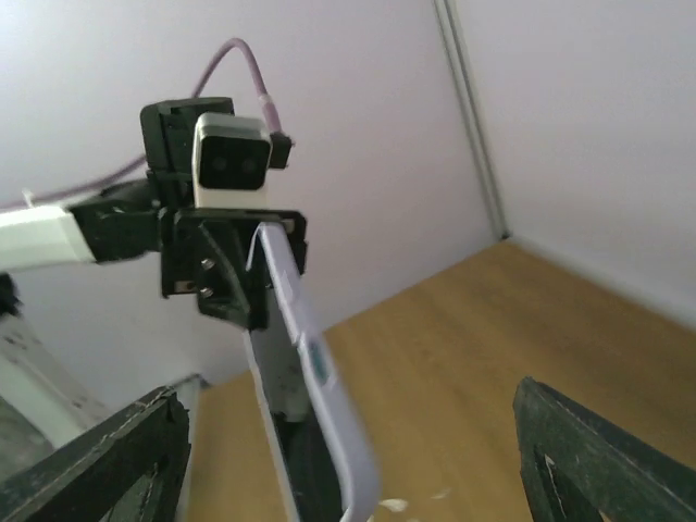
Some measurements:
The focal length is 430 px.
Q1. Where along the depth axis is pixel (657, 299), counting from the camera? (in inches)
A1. 23.0

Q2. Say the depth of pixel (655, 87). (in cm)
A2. 46.8

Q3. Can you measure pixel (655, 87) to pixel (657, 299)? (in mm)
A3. 286

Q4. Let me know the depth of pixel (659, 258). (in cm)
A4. 57.6

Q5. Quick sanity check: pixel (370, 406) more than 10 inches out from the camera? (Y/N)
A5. Y.

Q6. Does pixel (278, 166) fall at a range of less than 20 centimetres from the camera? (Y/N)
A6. N.

